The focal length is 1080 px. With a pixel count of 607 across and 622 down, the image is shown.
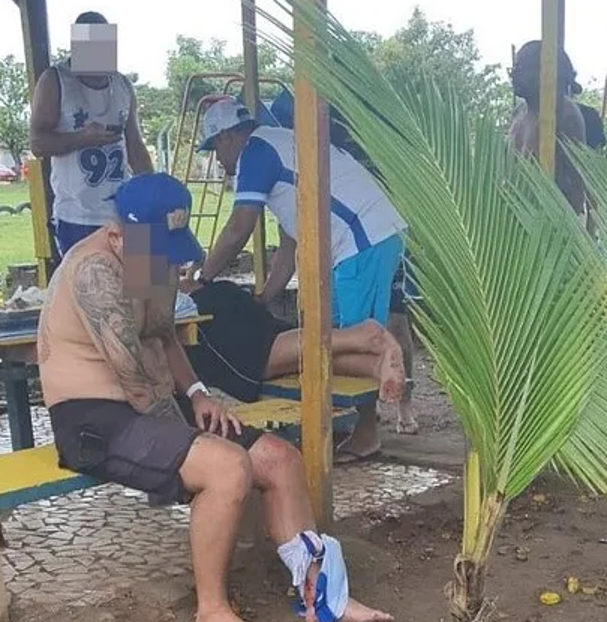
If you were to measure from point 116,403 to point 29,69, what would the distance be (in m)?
4.64

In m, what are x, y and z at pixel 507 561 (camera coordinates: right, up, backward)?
(0.77, -0.94, -4.04)

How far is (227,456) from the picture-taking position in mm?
3218

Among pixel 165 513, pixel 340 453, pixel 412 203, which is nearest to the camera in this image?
pixel 412 203

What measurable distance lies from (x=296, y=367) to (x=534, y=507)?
122cm

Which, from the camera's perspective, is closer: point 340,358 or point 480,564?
point 480,564

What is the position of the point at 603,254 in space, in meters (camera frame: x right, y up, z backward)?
(0.70, 0.13, -2.52)

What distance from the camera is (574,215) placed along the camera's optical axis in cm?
259

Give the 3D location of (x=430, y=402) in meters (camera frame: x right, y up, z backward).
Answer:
(0.79, -0.57, -6.66)

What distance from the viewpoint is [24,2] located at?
7.26 metres

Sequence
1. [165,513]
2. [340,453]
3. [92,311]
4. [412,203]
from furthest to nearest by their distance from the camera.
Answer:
[340,453]
[165,513]
[92,311]
[412,203]

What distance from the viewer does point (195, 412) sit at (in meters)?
3.67

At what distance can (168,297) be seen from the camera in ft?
11.4

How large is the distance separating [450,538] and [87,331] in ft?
5.87

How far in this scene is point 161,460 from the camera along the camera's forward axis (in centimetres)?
322

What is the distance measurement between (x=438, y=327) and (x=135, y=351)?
1317 millimetres

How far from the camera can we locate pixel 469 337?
7.49 feet

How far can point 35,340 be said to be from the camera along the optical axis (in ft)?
13.3

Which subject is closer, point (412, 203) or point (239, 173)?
point (412, 203)

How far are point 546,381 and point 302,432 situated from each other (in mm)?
1662

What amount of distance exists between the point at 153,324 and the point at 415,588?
1308 millimetres

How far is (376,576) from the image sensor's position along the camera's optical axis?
3.88 metres

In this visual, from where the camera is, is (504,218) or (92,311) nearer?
(504,218)
